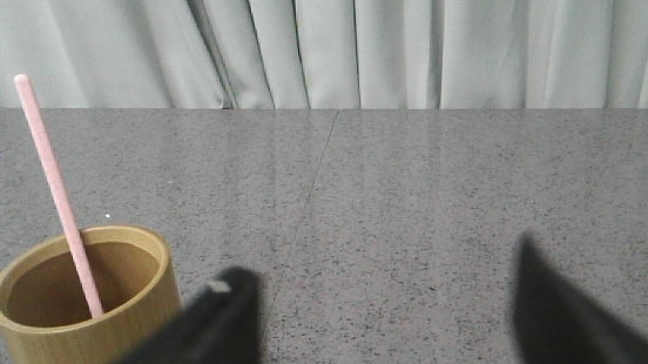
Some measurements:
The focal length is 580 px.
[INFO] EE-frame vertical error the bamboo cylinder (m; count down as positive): 0.102
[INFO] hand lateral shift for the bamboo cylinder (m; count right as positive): -0.141
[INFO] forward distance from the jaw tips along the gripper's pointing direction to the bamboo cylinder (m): 0.110
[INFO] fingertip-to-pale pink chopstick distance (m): 0.263
